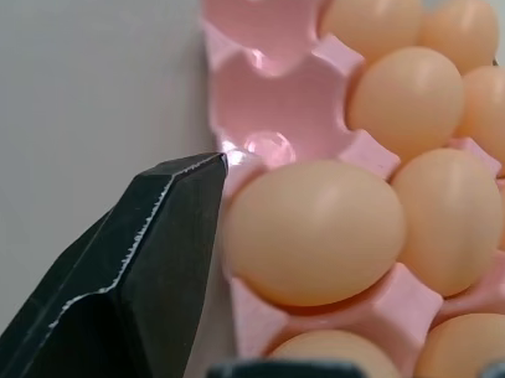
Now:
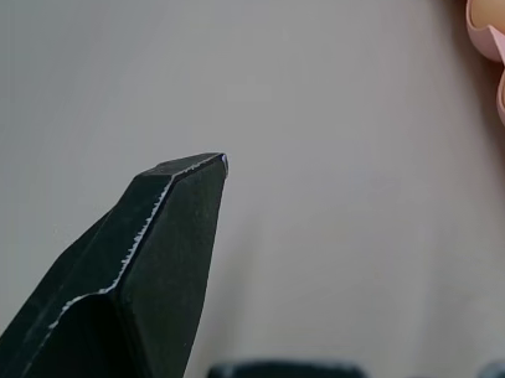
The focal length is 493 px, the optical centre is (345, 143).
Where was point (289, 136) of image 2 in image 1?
out of view
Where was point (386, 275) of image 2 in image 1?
out of view
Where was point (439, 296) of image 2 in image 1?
out of view
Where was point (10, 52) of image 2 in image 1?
out of view
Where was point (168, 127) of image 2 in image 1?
out of view
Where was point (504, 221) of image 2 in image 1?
out of view
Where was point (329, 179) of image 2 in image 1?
out of view
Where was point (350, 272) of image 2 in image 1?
out of view
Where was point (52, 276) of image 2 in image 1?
on the gripper
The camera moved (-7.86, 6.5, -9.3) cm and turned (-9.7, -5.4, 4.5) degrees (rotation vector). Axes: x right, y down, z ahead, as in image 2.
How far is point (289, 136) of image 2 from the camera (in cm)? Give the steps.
In image 1: out of view, so can't triangulate
Depth ~ 19.7 cm
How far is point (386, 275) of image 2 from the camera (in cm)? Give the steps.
In image 1: out of view, so can't triangulate
Depth ~ 18.2 cm
